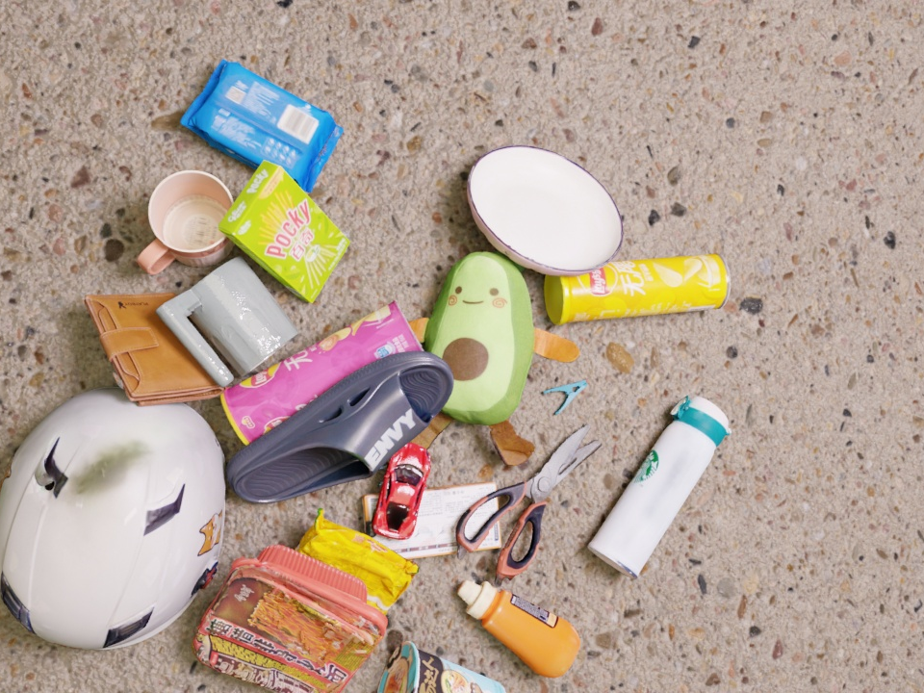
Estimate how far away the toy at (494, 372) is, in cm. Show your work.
Edges: (503, 257), (503, 462)
True size ≈ 23.0 cm
Size in the image = 462 − 257 = 205 px
Focal length ≈ 880 px
Distance from the camera = focal length × true size / size in the image = 880 × 23.0 / 205 = 98.7 cm
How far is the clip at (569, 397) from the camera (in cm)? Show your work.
Edges: (542, 393), (587, 382)
True size ≈ 5.5 cm
Size in the image = √((587 − 542)² + (393 − 382)²) = 46 px
Distance from the camera = focal length × true size / size in the image = 880 × 5.5 / 46 = 105.2 cm
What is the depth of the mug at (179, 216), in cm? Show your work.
Edges: (186, 170), (186, 265)
True size ≈ 10.0 cm
Size in the image = 265 − 170 = 95 px
Distance from the camera = focal length × true size / size in the image = 880 × 10.0 / 95 = 92.6 cm
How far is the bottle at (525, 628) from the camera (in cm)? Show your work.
Edges: (465, 580), (568, 669)
True size ≈ 15.4 cm
Size in the image = √((568 − 465)² + (669 − 580)²) = 136 px
Distance from the camera = focal length × true size / size in the image = 880 × 15.4 / 136 = 99.6 cm
